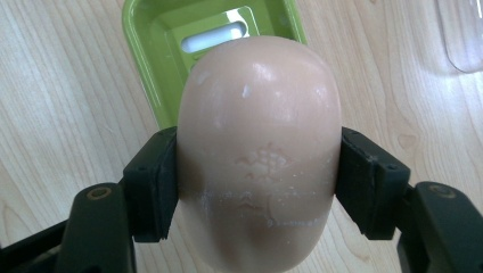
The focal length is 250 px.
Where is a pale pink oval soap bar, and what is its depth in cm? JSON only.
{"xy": [259, 123], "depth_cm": 7.3}
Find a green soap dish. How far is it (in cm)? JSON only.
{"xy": [173, 29], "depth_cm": 15.2}
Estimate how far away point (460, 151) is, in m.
0.191
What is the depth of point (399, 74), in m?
0.182
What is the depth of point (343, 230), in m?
0.187
